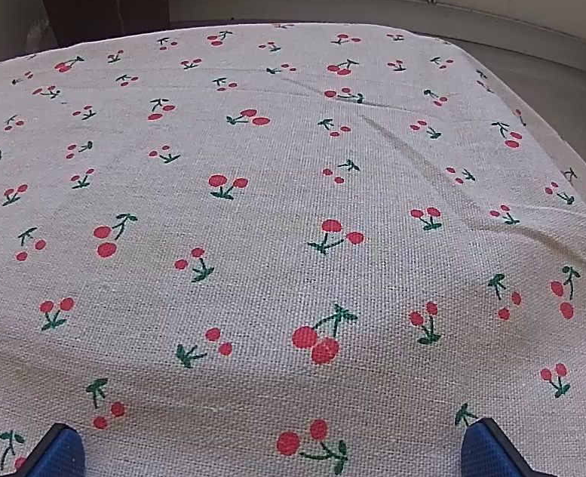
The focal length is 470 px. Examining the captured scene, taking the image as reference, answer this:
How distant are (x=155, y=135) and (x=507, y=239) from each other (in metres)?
0.146

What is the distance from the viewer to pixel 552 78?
85.5 cm

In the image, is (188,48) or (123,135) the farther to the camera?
(188,48)

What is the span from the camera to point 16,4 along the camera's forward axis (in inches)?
27.43

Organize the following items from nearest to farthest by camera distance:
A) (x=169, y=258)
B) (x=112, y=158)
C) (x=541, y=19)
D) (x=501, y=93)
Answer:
(x=169, y=258) < (x=112, y=158) < (x=501, y=93) < (x=541, y=19)

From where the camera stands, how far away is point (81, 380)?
11.5 cm

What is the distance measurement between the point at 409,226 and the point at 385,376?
5.6 centimetres

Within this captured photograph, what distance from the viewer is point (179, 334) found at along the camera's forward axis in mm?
124

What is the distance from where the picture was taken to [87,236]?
152 millimetres

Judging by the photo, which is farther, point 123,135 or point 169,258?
point 123,135

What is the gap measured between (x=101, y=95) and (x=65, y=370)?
0.157 metres

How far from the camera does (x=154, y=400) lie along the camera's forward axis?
11.2 cm

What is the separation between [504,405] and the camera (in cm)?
11.2

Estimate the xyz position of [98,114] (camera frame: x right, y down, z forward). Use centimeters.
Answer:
(-9.4, -6.3, 20.8)

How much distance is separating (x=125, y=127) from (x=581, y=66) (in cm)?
111.7

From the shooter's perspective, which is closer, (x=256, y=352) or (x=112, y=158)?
(x=256, y=352)

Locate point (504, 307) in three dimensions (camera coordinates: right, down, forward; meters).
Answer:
(0.065, 0.020, 0.131)

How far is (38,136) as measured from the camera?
198 millimetres

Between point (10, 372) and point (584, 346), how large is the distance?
181 millimetres

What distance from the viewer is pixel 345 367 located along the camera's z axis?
0.117 m

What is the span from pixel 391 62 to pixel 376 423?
0.197 m

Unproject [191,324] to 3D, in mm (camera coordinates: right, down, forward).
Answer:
(-29, 24, 126)

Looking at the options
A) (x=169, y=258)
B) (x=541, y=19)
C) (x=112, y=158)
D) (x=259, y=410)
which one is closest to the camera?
(x=259, y=410)
